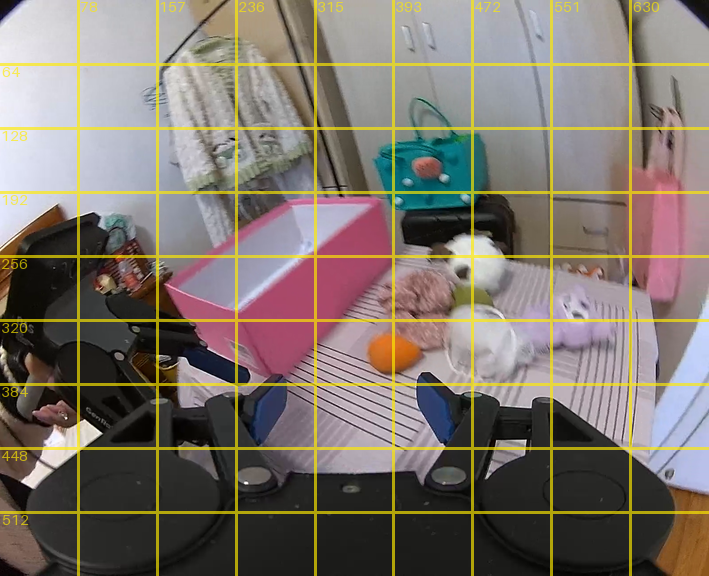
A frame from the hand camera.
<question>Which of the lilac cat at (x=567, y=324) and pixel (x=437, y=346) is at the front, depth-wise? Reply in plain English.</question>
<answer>Between the lilac cat at (x=567, y=324) and pixel (x=437, y=346), the lens is nearest to the lilac cat at (x=567, y=324).</answer>
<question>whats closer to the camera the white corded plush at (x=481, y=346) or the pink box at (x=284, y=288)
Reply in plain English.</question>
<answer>Between the white corded plush at (x=481, y=346) and the pink box at (x=284, y=288), the one closer to the camera is the white corded plush.</answer>
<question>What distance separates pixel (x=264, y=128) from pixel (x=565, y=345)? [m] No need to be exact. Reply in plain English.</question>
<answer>Going straight from pixel (x=264, y=128) to pixel (x=565, y=345) covers 1.33 m.</answer>
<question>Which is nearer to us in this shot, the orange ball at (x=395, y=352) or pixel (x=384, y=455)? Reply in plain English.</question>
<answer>Of the orange ball at (x=395, y=352) and pixel (x=384, y=455), the lower depth value goes to pixel (x=384, y=455).</answer>
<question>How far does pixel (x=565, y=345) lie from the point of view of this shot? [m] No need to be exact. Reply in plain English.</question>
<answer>The camera is separated from pixel (x=565, y=345) by 0.29 m.</answer>
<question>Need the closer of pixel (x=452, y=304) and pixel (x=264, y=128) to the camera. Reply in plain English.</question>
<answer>Of pixel (x=452, y=304) and pixel (x=264, y=128), the one in front from the camera's view is pixel (x=452, y=304).</answer>
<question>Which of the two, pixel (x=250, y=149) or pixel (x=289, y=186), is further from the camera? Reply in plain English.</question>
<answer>Given pixel (x=250, y=149) and pixel (x=289, y=186), the farther one from the lens is pixel (x=289, y=186).</answer>
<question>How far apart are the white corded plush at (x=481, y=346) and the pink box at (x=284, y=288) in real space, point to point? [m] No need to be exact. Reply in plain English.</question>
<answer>Taking depth into account, the white corded plush at (x=481, y=346) and the pink box at (x=284, y=288) are 0.21 m apart.</answer>
